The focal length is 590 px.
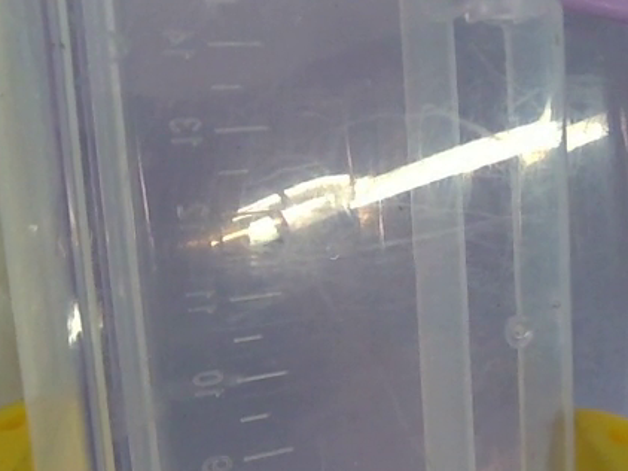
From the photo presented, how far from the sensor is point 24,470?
7.6 centimetres

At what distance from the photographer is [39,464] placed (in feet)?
0.263

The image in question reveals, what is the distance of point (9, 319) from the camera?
175 millimetres

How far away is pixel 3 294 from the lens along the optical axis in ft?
0.570
